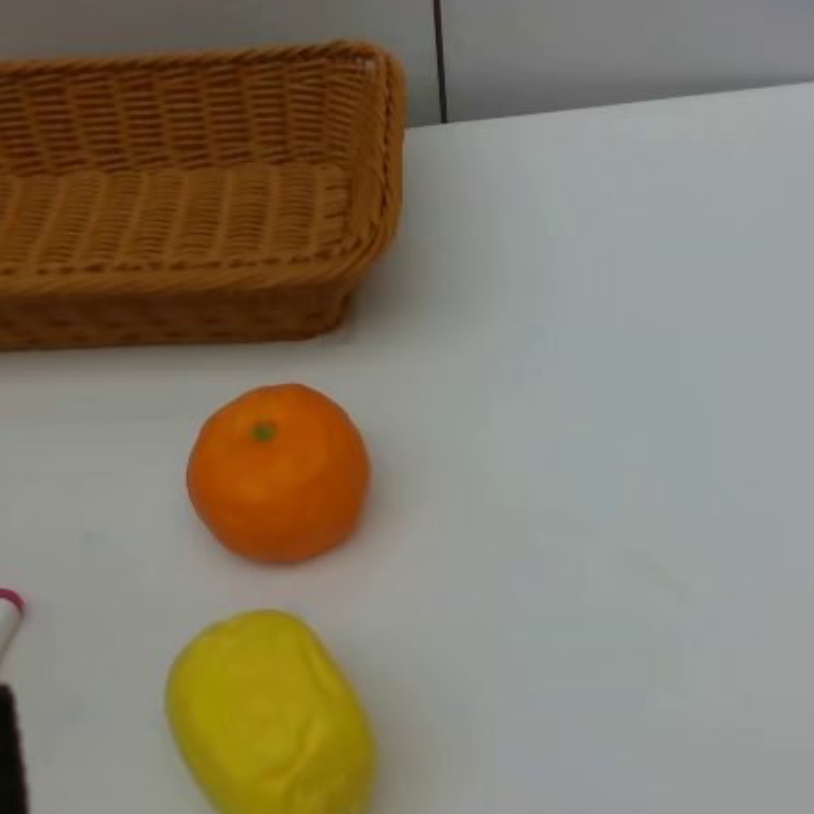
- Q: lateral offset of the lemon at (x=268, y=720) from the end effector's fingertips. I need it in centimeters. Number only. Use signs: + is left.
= 4.7
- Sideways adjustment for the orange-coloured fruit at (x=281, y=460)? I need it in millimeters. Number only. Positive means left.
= 50
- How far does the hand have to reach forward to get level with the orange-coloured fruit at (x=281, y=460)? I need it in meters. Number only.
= 0.286
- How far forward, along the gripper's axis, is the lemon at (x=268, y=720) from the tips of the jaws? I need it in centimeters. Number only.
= 19.0
